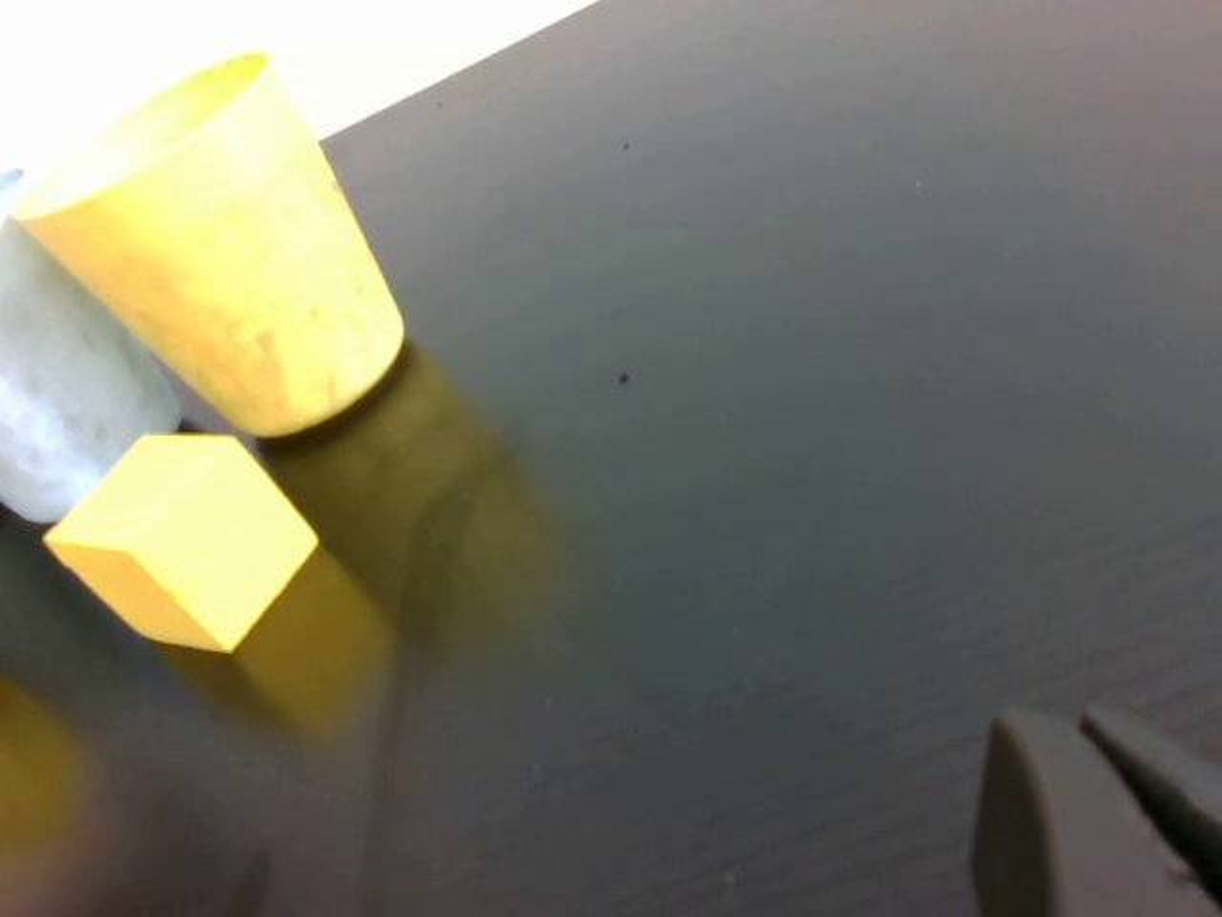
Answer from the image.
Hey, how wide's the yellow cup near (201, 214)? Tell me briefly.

About 0.057 m across.

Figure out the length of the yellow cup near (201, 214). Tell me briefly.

0.095 m or so.

